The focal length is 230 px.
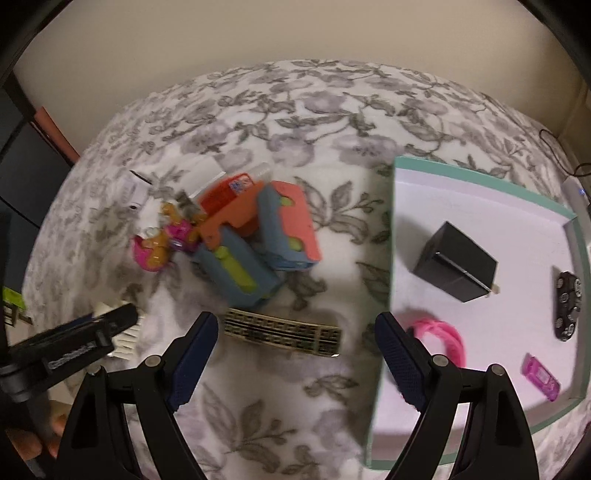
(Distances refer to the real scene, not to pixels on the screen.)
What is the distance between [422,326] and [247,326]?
4.43 inches

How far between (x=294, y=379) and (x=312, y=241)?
0.10 meters

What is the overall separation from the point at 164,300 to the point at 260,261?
3.92 inches

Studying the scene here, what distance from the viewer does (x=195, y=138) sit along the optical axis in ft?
0.83

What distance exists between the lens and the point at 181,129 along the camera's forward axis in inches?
11.25

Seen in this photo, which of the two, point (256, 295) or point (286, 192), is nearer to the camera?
point (256, 295)

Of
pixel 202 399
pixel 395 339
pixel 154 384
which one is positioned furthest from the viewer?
pixel 202 399

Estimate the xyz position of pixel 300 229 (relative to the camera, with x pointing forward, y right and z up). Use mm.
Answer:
(157, 4, 17)

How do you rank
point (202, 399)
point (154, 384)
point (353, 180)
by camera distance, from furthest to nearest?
point (353, 180), point (202, 399), point (154, 384)

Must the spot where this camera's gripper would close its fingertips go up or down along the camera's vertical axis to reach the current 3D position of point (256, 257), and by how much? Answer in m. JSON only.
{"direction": "up", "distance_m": 0.034}

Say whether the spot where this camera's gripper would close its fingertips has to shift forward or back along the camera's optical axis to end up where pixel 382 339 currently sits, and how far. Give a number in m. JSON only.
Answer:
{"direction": "back", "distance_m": 0.031}

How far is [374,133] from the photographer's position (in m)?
0.21

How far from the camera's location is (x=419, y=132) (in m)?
0.20

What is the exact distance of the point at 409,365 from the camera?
0.230 ft

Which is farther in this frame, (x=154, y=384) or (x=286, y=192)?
(x=286, y=192)

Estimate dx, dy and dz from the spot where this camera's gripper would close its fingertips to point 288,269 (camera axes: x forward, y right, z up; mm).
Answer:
(29, -5, 26)

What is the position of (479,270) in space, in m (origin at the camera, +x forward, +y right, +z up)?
(0.106, 0.115, -0.010)

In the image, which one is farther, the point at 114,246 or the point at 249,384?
the point at 114,246

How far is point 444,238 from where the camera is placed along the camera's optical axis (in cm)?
11.6

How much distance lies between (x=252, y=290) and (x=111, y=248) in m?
0.21

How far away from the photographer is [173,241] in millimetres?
169

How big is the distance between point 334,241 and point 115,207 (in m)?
0.30

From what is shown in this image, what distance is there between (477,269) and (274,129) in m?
0.24

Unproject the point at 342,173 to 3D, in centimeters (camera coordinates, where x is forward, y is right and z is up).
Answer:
(19.7, 4.4, 7.4)

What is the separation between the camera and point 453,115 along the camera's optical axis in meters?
0.21

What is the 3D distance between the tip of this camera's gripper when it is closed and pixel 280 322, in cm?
1.7

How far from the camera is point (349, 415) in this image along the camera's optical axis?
12.2cm
